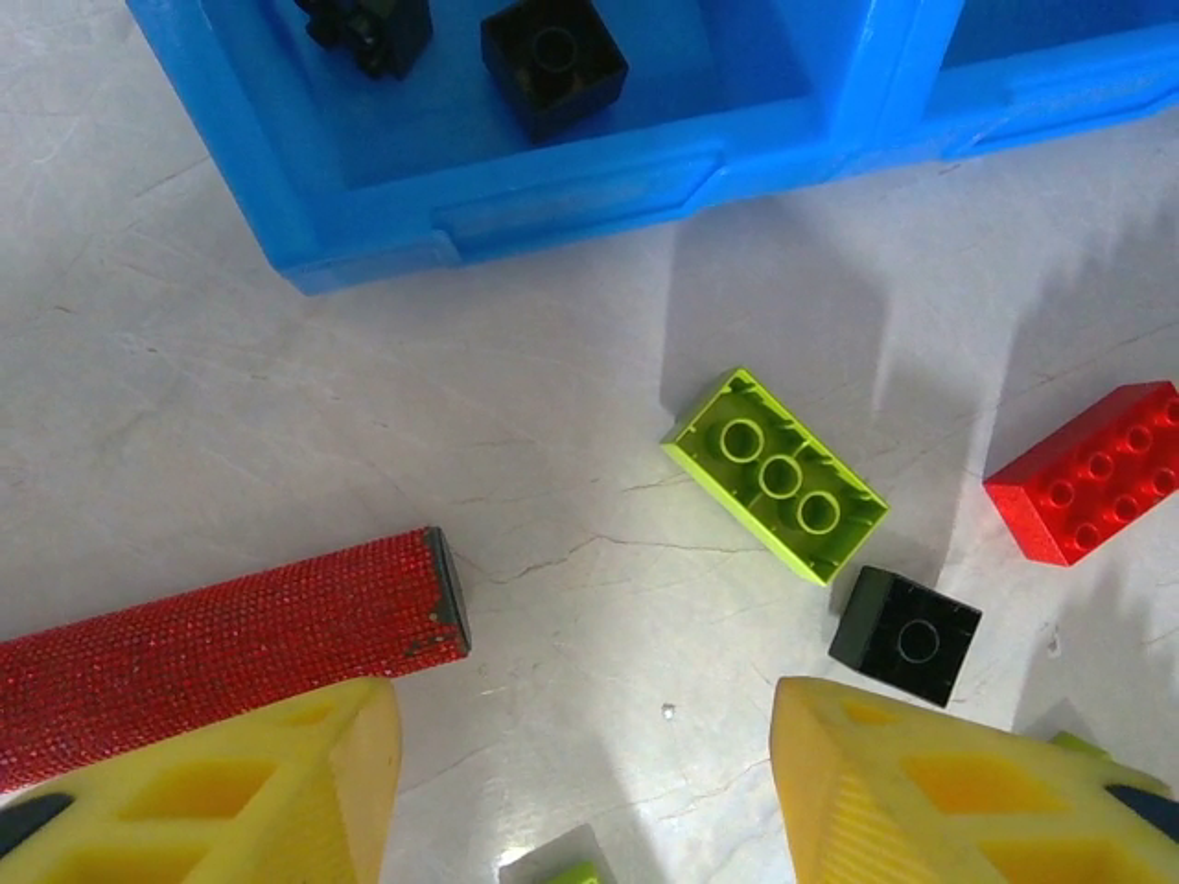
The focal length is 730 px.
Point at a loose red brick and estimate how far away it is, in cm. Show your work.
Location: (1091, 470)
Opposite edges: (1067, 425), (1134, 520)
Apparent size = sqrt((1134 - 1067)^2 + (520 - 425)^2) = 116 px
Actual size: about 3.5 cm
Depth = focal length * actual size / apparent size = 730 * 3.5 / 116 = 22.0 cm
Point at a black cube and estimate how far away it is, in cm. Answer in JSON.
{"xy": [907, 636], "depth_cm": 21.7}
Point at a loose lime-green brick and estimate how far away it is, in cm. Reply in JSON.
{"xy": [774, 476], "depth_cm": 22.0}
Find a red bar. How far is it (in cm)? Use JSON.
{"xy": [221, 645], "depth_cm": 18.3}
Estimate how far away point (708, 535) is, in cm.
23.4
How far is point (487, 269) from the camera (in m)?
0.23
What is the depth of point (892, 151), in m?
0.20
